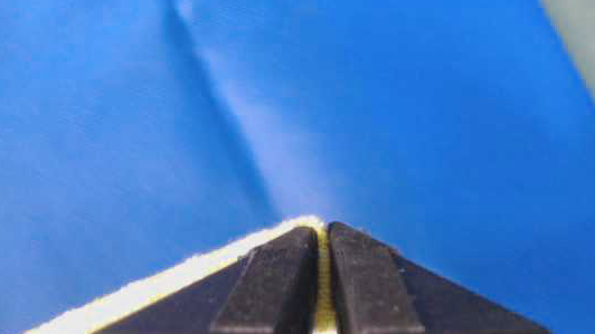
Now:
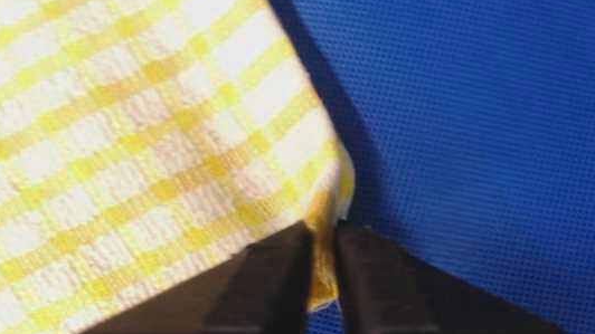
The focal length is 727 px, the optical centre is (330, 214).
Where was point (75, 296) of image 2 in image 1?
out of view
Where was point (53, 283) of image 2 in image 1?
out of view
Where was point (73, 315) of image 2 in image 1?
out of view
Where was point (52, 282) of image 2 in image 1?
out of view
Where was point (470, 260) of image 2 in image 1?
out of view
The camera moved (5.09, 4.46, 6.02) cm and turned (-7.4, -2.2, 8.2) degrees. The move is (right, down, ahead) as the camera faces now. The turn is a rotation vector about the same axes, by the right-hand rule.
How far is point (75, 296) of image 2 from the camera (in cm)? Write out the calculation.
Same point in image 1: out of view, so can't triangulate
Estimated depth ~ 17.7 cm
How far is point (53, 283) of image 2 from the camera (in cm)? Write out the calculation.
Same point in image 1: out of view, so can't triangulate
Estimated depth ~ 17.7 cm
